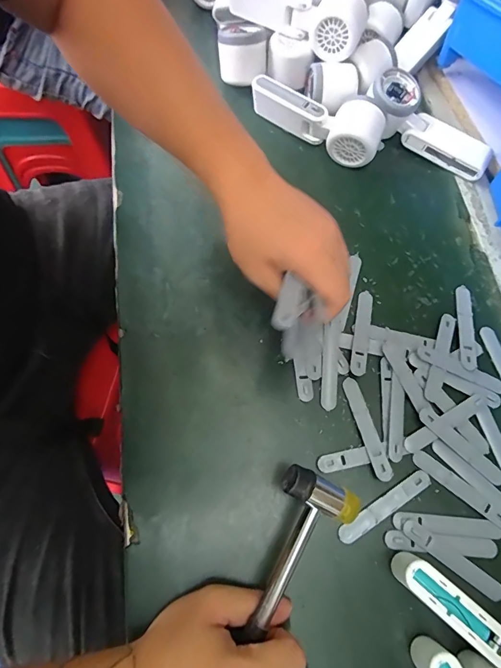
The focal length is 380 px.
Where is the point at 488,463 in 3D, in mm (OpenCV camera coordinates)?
(221, 120, 356)

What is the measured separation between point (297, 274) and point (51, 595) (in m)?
0.388

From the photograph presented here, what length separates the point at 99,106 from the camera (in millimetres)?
710

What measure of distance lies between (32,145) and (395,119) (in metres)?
0.784

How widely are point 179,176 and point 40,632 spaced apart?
19.23 inches

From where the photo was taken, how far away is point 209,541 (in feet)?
1.077

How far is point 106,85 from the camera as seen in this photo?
1.095 ft

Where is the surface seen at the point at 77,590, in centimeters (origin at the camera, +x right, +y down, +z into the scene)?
(-17.2, 25.6, 38.3)

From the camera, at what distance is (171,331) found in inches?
15.32

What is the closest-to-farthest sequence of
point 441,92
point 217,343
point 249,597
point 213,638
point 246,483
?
point 213,638 → point 249,597 → point 246,483 → point 217,343 → point 441,92

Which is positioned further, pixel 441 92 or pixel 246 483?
pixel 441 92

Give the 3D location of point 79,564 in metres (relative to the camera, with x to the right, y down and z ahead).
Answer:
(-0.174, 0.235, 0.392)

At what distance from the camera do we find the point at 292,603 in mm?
311

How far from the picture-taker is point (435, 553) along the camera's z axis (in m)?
0.325

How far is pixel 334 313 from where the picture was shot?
12.25 inches

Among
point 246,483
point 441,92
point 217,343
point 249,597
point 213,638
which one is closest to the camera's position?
point 213,638

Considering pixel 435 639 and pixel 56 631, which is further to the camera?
pixel 56 631

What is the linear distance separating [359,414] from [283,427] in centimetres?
7.4

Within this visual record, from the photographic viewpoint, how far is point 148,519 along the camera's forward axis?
33.0 centimetres

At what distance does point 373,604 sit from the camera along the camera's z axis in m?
0.317

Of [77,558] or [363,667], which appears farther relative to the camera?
[77,558]

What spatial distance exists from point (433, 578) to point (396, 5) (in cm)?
65.8

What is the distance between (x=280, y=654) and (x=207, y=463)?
0.477 ft
